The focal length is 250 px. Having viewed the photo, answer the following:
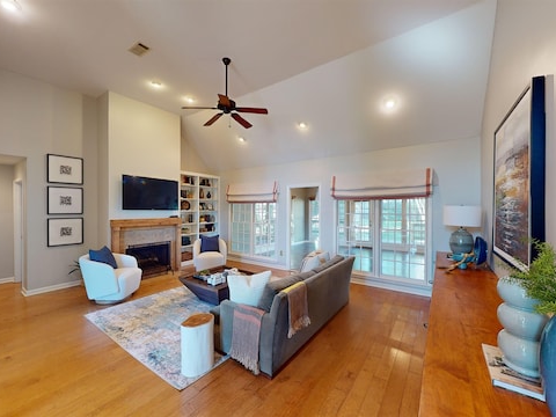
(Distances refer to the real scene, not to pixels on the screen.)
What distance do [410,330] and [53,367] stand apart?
3.83 metres

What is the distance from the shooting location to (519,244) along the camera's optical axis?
1.89m

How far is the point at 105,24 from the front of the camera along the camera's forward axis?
9.84ft

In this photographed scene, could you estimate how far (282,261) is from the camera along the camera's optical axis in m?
6.23

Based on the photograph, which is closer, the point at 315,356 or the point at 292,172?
the point at 315,356

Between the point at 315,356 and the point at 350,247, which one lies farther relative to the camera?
the point at 350,247

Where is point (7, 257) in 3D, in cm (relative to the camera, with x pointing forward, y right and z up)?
(477, -524, -95)

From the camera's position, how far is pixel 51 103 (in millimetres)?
4384

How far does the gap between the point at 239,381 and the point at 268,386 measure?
26cm

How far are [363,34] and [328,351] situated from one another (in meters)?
3.65

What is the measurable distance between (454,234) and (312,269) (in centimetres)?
193

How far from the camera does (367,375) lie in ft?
7.63

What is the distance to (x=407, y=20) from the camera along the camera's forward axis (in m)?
2.85

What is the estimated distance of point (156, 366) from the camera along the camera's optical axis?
7.74ft

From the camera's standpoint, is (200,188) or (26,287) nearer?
(26,287)

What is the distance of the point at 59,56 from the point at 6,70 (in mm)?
1174

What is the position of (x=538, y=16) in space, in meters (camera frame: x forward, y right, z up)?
(1.68, 1.68, 1.24)

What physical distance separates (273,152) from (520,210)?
15.1ft

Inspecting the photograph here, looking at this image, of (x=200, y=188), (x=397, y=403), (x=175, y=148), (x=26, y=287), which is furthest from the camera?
(x=200, y=188)

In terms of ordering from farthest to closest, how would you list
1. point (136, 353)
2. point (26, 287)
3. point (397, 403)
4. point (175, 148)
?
point (175, 148) → point (26, 287) → point (136, 353) → point (397, 403)

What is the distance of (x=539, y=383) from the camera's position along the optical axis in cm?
95

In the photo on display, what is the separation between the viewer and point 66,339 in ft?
9.15

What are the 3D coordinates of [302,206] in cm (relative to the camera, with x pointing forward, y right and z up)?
(1091, 106, 8)
